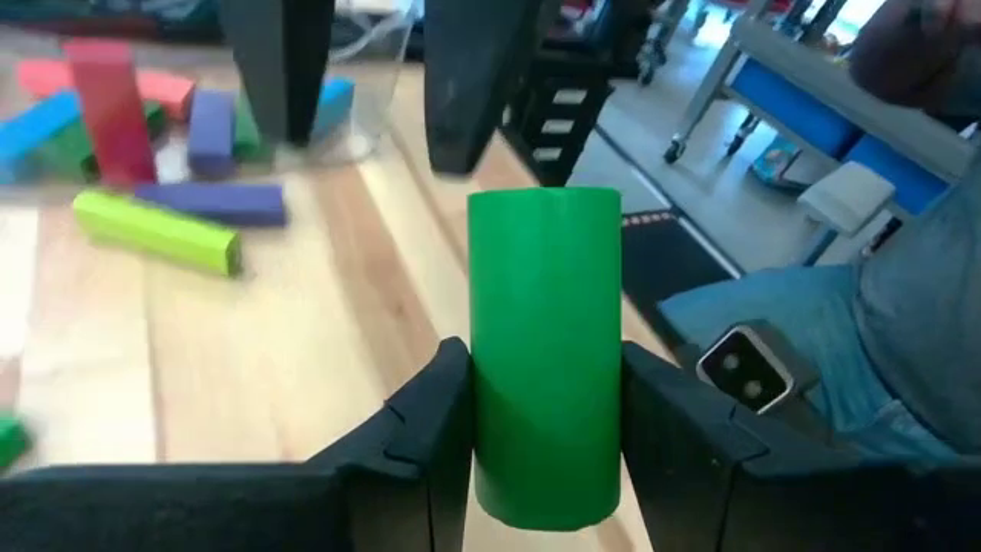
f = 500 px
Camera's view: is leftward or rightward the way to push the green bar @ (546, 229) so it ends up touching the green block @ (124, 221)?
A: rightward
B: leftward
B

Using pixel coordinates with the origin at the top-left corner, does the green bar have a smaller x value than the green block @ (124, 221)?
A: no
B: yes
A

If a depth image from this camera shows near things brighter, would the green bar appear darker than the green block @ (124, 221)?
A: yes
B: no
B

Cutting a taut straight cable from the camera to each object, which object, the green bar or the green block @ (124, 221), gets the shorter cable?
A: the green block
B: the green bar
B

